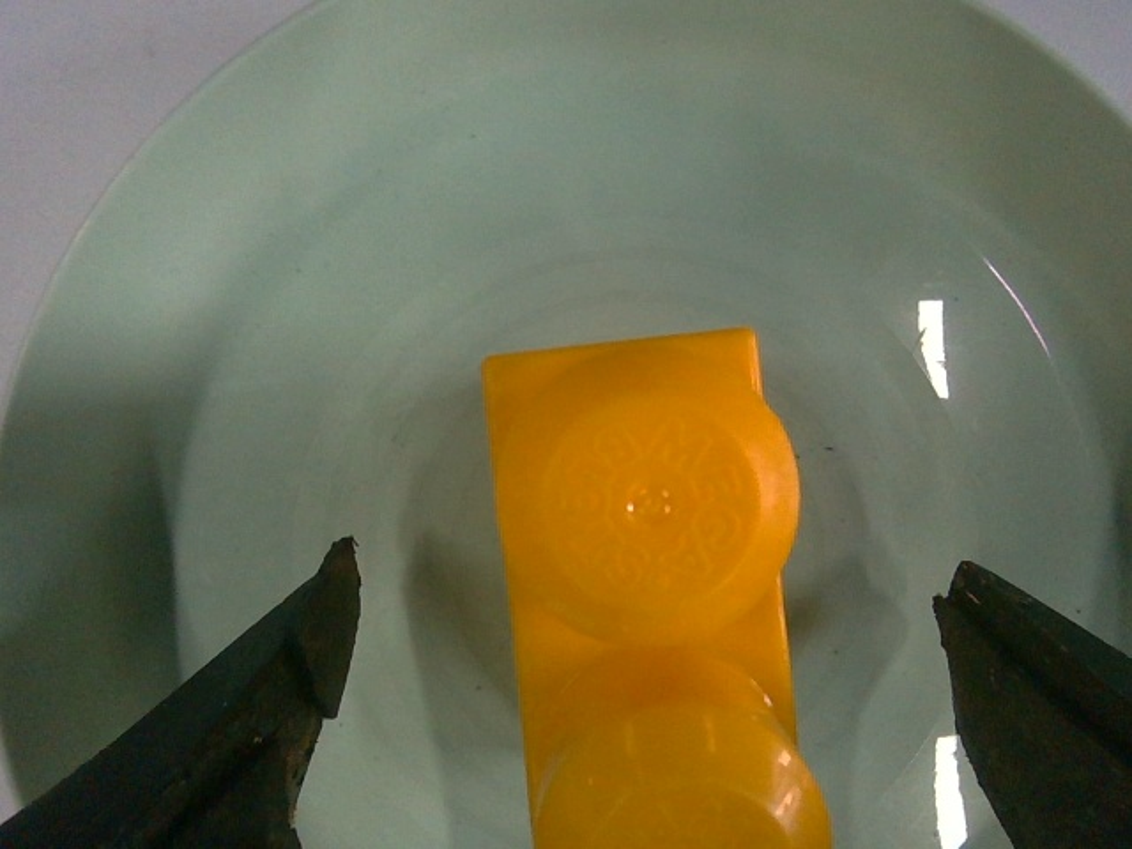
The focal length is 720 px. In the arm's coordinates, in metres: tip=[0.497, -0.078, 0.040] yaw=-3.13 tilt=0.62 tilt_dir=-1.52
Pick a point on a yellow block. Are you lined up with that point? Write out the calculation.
Yellow block: at (646, 566)
Where the gripper would land if lowered straight down: (643, 602)
Gap right in the image ≈ -0.001 m
Gap up in the image ≈ 0.007 m
Image right, in the arm's axes = (cos(yaw), sin(yaw)) = (cos(-3.13), sin(-3.13)) = (-1.000, -0.012)
Image up, in the arm's axes = (-sin(yaw), cos(yaw)) = (0.012, -1.000)
Move = gap right × image right + gap up × image up = -0.001 × (-1.000, -0.012) + 0.007 × (0.012, -1.000) = (0.001, -0.007) m
Target = tip + move = (0.497, -0.078) + (0.001, -0.007) = (0.498, -0.085) m
Distance to move = √(0.001² + (-0.007)²) = 0.007 m
Lined up (within 0.02 m)? 0.007 < 0.02, so yes
